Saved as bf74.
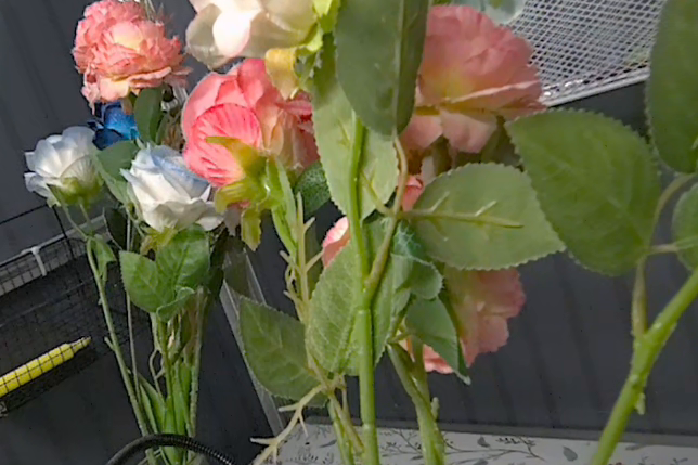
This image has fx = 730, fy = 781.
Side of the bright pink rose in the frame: left.
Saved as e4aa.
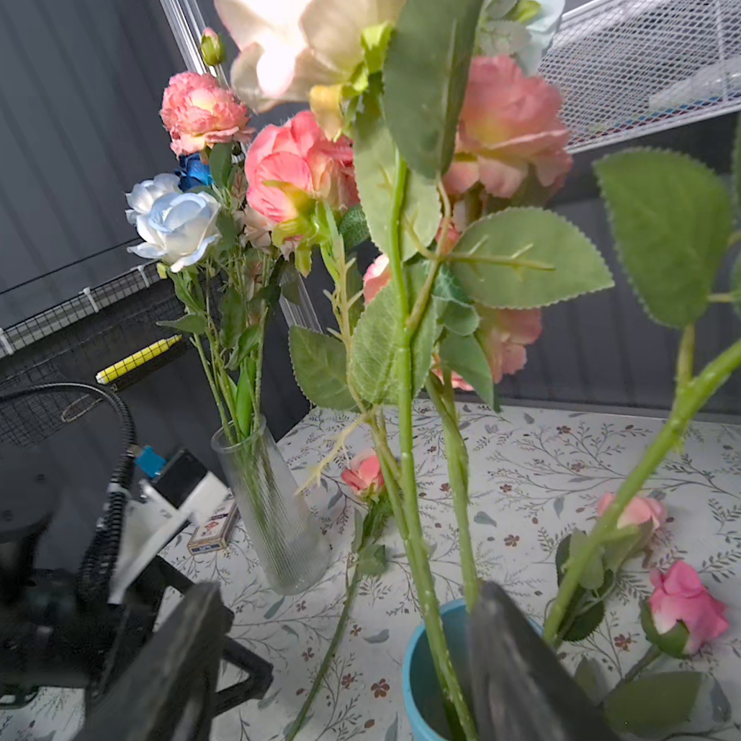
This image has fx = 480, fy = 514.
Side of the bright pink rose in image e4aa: right.
